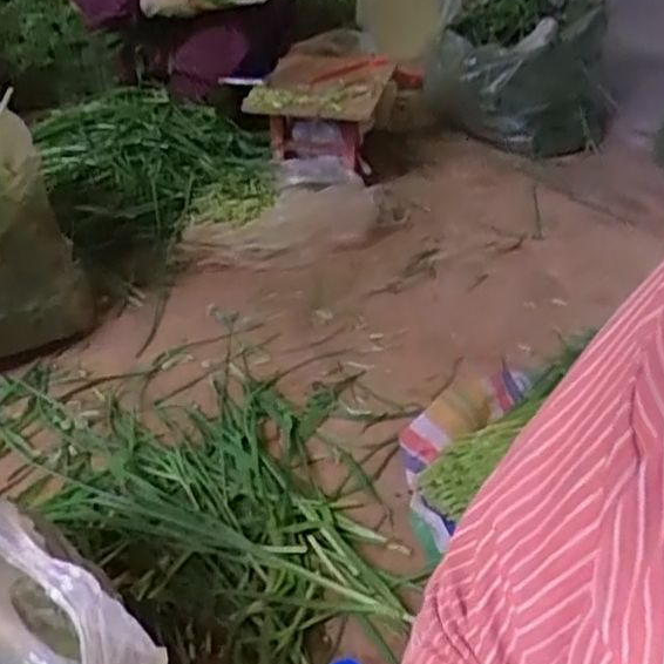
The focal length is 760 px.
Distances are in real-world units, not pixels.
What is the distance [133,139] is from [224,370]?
0.619 metres

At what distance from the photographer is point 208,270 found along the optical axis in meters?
1.582

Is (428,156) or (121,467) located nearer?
(121,467)

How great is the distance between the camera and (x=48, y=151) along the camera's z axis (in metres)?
1.578

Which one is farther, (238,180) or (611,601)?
(238,180)

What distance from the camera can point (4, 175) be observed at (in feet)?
3.952

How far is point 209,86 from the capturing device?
5.039 ft

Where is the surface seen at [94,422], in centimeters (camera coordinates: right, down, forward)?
(-39.1, 14.9, 123.0)

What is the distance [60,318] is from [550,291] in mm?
937

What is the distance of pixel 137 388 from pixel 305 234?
475 millimetres

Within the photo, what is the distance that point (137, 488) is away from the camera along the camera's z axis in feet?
3.506

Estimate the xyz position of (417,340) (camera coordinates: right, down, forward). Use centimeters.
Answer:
(15.4, 1.6, 138.9)

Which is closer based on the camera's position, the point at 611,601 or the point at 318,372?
the point at 611,601

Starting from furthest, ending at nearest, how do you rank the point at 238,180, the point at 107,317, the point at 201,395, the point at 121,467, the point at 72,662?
the point at 238,180, the point at 107,317, the point at 201,395, the point at 121,467, the point at 72,662

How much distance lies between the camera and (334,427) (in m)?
1.219

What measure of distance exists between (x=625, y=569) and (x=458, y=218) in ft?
4.917

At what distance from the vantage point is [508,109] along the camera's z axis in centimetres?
170.7

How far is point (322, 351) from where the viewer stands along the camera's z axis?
1.361 metres

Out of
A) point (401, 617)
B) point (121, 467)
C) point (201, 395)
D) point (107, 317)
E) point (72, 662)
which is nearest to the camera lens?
point (72, 662)

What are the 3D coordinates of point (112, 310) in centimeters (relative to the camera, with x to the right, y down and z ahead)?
(-44.0, -4.3, 149.9)

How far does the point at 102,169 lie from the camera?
1.615 meters

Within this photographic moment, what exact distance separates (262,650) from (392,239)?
930 millimetres

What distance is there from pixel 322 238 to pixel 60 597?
3.431 feet
